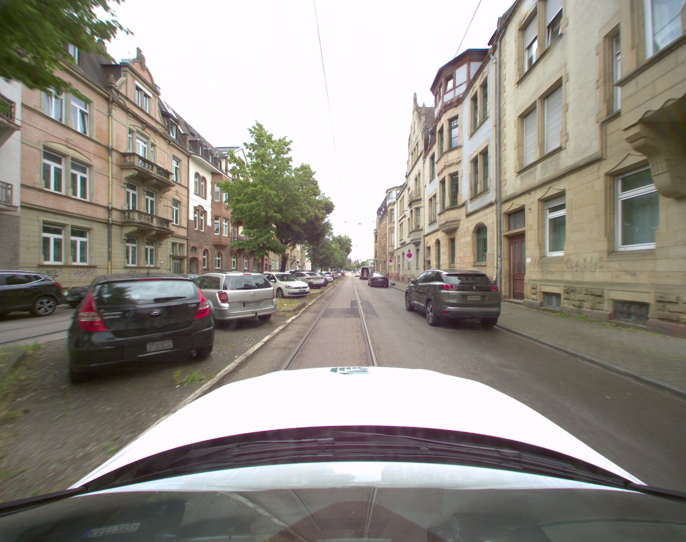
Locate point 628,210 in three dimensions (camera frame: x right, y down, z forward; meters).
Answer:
(7.47, -1.56, 6.83)

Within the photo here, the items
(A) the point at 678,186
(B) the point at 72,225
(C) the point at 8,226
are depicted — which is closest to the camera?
(A) the point at 678,186

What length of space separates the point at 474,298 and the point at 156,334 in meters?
6.75

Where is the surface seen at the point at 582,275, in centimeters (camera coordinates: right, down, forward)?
(686, 17, 749)

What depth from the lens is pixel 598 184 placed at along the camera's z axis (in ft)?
23.0

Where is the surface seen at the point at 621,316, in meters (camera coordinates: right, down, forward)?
(6.90, 1.17, 6.48)

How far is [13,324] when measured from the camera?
7.58 meters

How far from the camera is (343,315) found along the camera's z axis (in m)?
8.59

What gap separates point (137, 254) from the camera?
18286 mm

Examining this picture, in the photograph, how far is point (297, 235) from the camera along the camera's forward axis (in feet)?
69.3

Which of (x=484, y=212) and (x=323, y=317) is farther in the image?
(x=484, y=212)

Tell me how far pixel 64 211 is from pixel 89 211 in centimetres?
154

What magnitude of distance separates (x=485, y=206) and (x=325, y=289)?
41.6ft

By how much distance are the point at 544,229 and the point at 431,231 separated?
12.3 m

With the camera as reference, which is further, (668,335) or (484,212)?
(484,212)

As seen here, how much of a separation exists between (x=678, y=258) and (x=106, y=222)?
24242 millimetres

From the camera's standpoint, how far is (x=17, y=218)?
37.9 ft

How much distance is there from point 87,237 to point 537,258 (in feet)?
75.2

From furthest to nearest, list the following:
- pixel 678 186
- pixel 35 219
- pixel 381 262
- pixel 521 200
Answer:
pixel 381 262 > pixel 35 219 > pixel 521 200 > pixel 678 186

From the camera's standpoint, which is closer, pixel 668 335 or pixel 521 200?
pixel 668 335

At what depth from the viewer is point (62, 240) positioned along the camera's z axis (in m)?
13.9

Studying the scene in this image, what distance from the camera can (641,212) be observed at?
652 cm

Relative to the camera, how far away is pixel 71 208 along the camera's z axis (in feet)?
46.0
